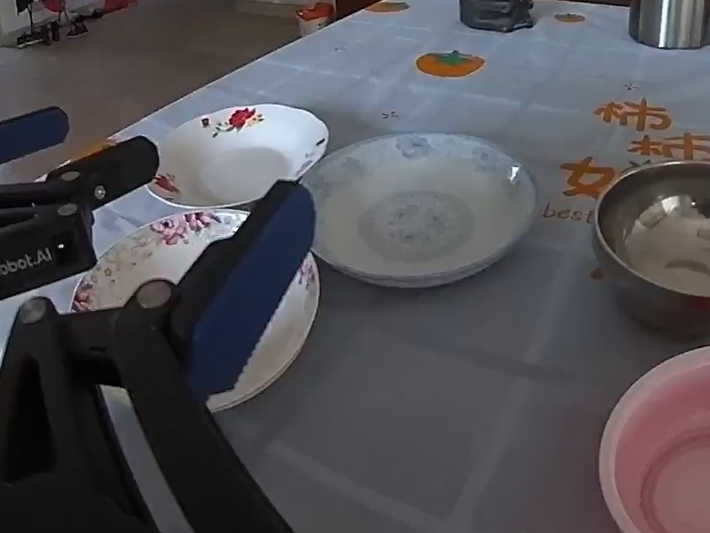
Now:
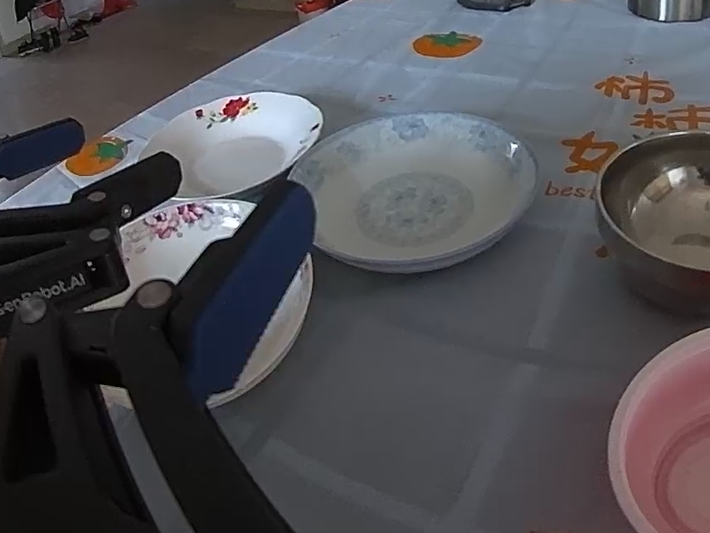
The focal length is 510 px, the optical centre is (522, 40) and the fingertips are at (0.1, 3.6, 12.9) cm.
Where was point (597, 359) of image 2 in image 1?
[592, 375]
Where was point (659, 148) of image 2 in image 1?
[655, 176]
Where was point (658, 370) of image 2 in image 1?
[649, 386]
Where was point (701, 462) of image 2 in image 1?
[686, 473]
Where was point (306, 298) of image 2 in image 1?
[313, 309]
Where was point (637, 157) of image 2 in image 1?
[634, 184]
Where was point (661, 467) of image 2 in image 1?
[648, 477]
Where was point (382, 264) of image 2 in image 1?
[386, 278]
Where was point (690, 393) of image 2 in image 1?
[678, 409]
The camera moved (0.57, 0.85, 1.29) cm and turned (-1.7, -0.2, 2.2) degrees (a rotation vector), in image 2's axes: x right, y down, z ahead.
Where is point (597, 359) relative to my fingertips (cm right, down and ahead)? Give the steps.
Same point in image 1: (592, 375)
Lens distortion: too large to triangulate
Depth ~ 21.7 cm
Right of the camera ~ 3.8 cm
Down from the camera ~ 16.0 cm
Offset = (right, down, depth) - fingertips = (3.8, 16.0, 21.7) - (0.1, 3.6, 12.9) = (3.7, 12.4, 8.8) cm
Would closing now pinch that exact spot? no
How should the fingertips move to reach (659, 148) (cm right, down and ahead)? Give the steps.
Same point in image 1: (655, 176)
Lens distortion: small
With the camera's turn undone = (655, 176) rotated by (1.7, 0.2, -2.2) degrees = (661, 155)
Shift in y = 155 - 148 = 7 px, too small to triangulate
Depth ~ 30.8 cm
Right of the camera ~ 8.7 cm
Down from the camera ~ 6.8 cm
Offset = (right, down, depth) - fingertips = (8.7, 6.8, 30.8) - (0.1, 3.6, 12.9) = (8.6, 3.2, 17.9) cm
Would closing now pinch that exact spot? no
